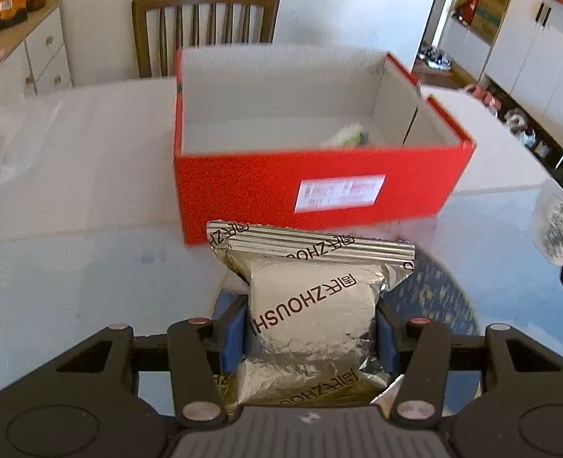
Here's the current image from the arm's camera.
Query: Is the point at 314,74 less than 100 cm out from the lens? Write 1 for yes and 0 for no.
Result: 1
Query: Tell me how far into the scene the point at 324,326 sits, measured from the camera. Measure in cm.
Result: about 12.4 cm
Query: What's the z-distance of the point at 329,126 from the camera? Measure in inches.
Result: about 18.9 in
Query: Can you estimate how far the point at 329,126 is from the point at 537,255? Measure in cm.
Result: about 32.4 cm
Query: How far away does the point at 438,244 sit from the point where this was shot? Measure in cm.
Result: about 36.6 cm
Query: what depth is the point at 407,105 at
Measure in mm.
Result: about 411 mm
